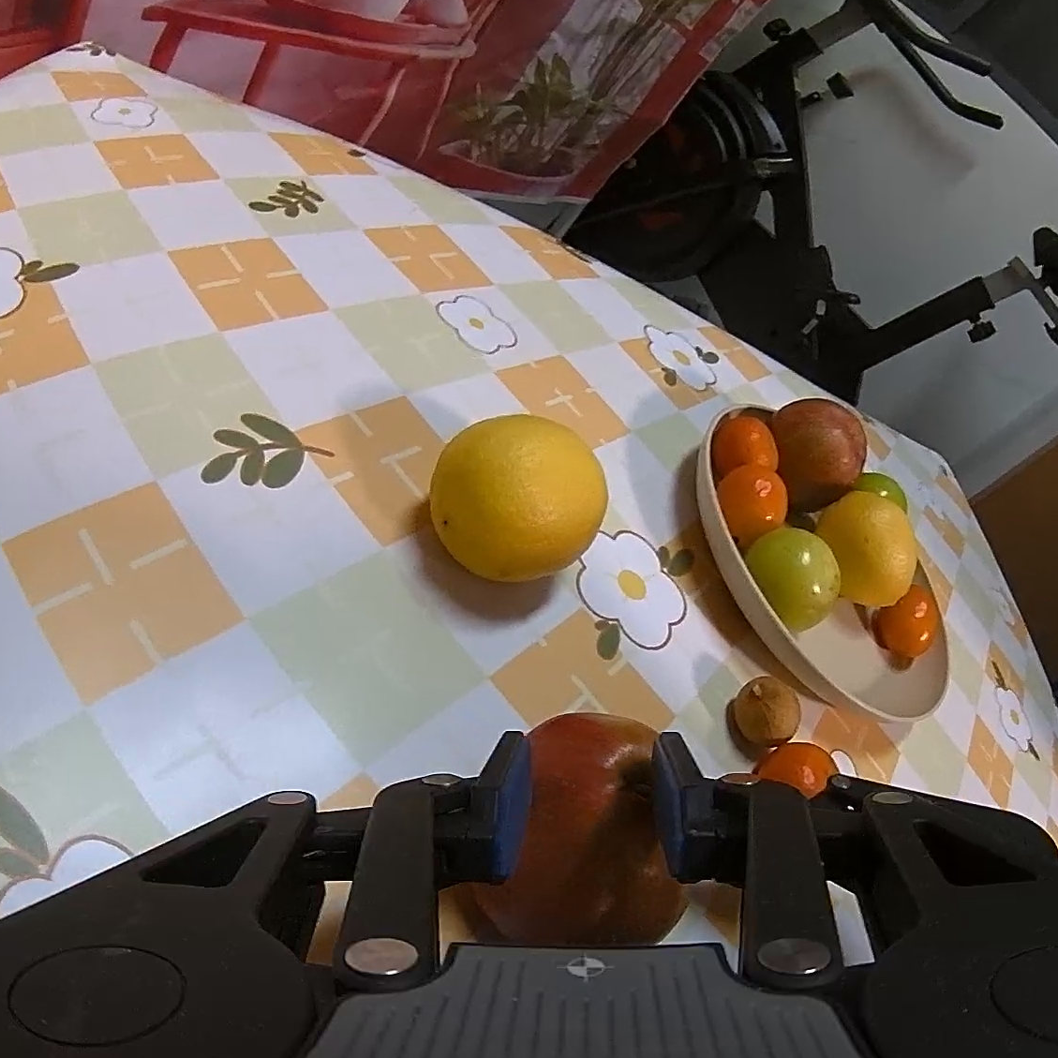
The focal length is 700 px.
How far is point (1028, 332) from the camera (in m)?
1.19
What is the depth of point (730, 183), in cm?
113.4
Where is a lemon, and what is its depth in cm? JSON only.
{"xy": [518, 498], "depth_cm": 20.7}
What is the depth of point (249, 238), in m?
0.26
